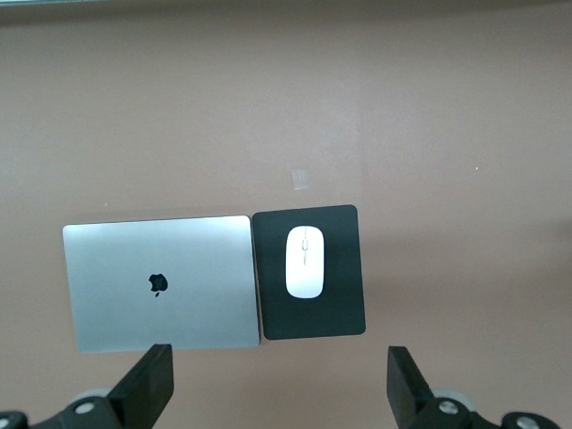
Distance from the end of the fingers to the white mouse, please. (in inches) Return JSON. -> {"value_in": 15.9}
